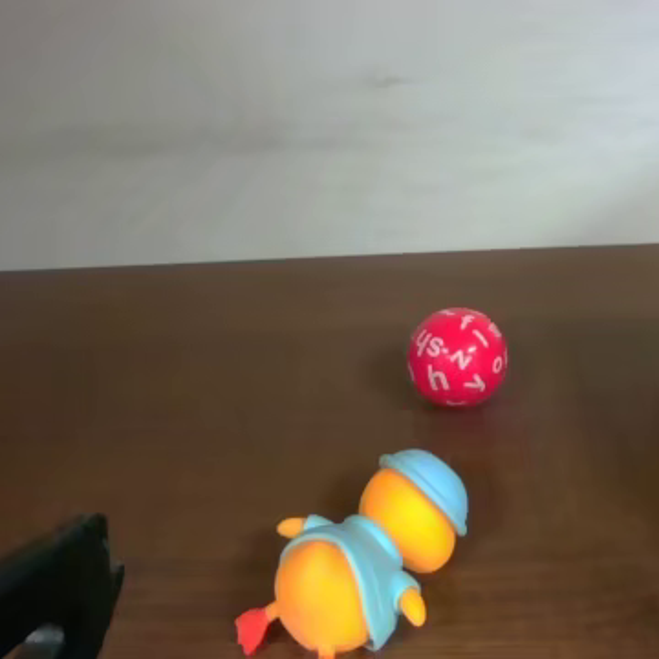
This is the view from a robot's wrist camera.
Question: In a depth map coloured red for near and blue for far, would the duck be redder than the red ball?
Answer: yes

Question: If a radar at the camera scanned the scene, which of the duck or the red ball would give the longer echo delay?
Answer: the red ball

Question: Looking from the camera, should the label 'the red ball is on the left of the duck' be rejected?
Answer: yes

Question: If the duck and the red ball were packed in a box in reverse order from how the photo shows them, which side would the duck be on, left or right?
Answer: right

